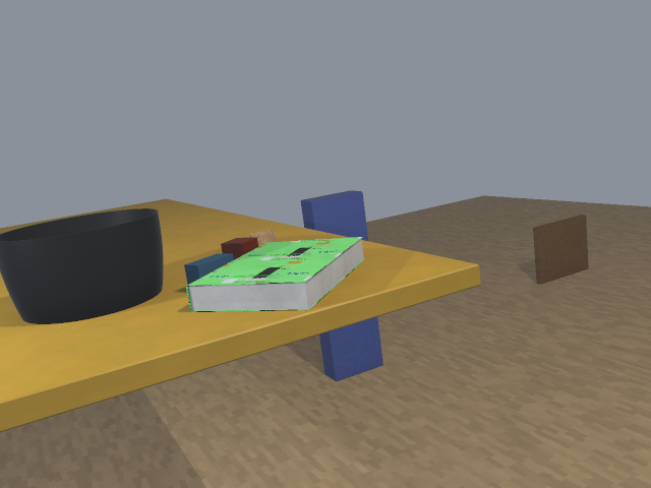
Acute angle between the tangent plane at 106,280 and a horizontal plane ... 82°
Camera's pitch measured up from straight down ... 79°
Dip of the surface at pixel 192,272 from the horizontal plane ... 90°
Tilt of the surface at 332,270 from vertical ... 0°
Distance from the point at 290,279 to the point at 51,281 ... 31 cm
